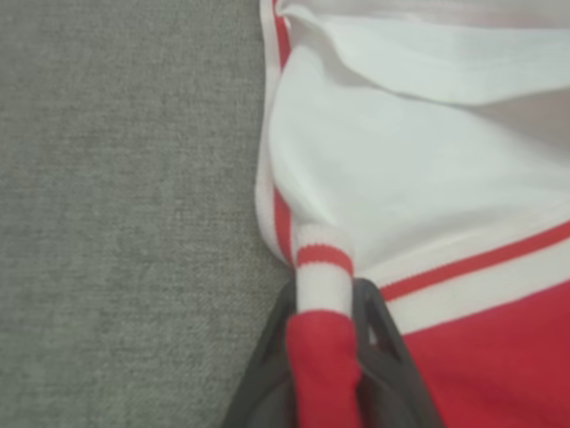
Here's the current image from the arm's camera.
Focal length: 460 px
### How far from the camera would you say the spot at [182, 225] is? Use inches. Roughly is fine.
4

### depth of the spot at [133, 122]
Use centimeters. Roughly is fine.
13

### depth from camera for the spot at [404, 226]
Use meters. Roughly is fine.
0.10

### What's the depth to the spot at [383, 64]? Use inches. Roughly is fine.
5

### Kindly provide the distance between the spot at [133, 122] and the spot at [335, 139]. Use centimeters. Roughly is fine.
5

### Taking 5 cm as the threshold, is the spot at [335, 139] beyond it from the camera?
Yes.

